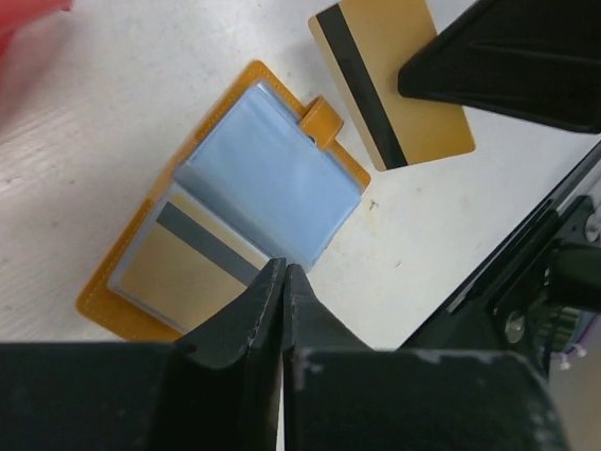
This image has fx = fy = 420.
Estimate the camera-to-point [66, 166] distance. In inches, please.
Roughly 7in.

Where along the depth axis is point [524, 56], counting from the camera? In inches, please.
Looks like 6in.

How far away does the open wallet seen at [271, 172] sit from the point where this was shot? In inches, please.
About 9in from the camera.

